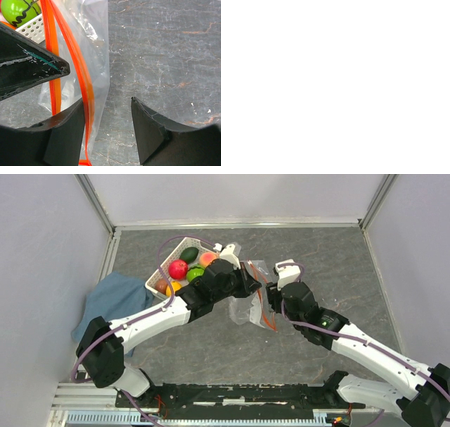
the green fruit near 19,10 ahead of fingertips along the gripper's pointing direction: 243 millimetres
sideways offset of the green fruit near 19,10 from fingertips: 207 millimetres left
